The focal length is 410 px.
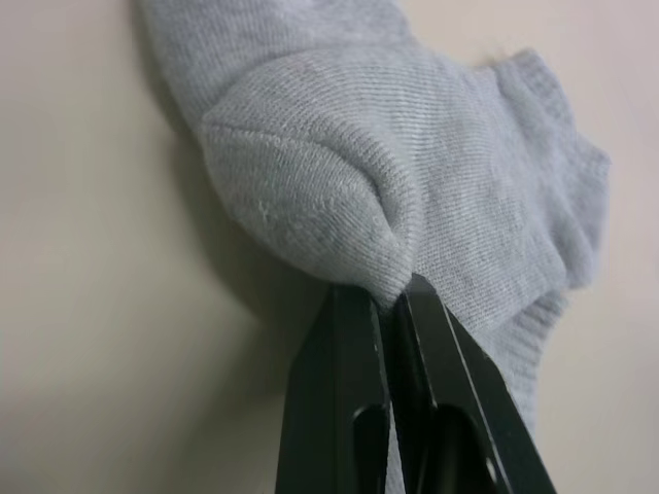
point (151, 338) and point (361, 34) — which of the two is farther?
point (361, 34)

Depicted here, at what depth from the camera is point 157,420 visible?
75 millimetres

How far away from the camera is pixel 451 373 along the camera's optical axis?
6.2 cm

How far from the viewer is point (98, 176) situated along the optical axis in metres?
0.077

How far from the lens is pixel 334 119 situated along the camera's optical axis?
7.9 centimetres

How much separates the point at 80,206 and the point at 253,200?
3.2 centimetres

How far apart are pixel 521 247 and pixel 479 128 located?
0.038 meters

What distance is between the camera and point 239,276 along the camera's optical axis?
85 millimetres

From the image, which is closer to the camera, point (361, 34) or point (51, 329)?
point (51, 329)

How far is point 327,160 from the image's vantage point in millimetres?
75

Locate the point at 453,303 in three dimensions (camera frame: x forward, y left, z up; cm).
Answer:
(10.3, -3.2, -1.4)

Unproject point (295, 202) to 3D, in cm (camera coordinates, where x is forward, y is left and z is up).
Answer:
(7.4, 0.6, 0.8)

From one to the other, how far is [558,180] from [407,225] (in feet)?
0.352

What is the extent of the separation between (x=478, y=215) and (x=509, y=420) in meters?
0.064

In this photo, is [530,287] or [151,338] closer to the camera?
[151,338]

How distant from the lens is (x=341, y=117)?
80mm

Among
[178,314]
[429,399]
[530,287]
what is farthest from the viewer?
[530,287]

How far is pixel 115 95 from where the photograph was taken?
8.1 cm

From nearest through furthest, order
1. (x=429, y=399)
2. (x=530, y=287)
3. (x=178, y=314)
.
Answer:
(x=429, y=399) → (x=178, y=314) → (x=530, y=287)

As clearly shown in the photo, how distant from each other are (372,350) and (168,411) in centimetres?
4.3

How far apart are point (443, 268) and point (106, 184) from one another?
3.07 inches

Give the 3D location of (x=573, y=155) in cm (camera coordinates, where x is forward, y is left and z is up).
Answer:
(16.4, -10.0, 3.7)

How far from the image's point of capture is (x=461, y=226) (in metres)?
0.107
